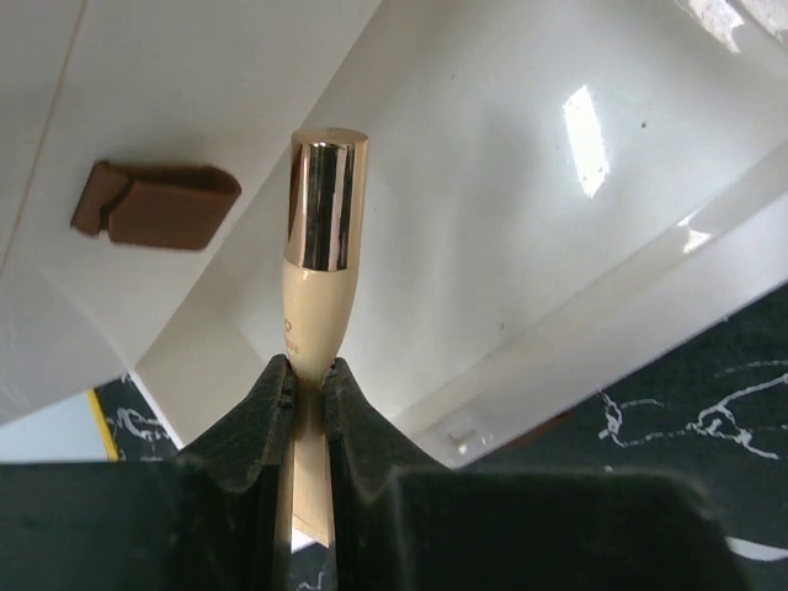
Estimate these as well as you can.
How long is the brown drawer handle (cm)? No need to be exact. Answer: That's around 4cm.
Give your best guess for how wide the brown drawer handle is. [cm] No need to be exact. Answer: That'd be about 2cm.
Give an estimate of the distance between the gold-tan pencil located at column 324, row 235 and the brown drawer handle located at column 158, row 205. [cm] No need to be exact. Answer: Estimated: 4cm.
